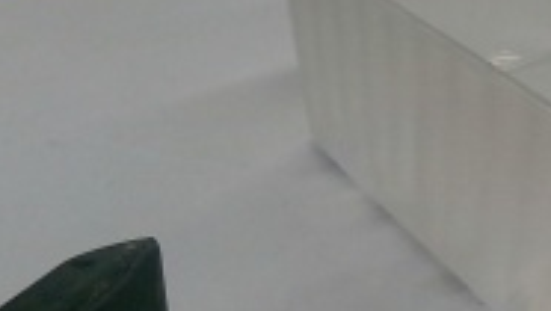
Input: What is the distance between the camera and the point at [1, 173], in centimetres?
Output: 28.5 centimetres, roughly.
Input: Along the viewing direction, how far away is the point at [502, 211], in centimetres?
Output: Close to 17.1 centimetres.
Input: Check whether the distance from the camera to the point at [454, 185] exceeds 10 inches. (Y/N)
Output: N
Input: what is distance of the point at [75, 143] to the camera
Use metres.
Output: About 0.297 metres.
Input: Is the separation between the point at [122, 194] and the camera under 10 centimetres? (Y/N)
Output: N
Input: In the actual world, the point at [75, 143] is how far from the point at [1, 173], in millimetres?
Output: ~30 millimetres
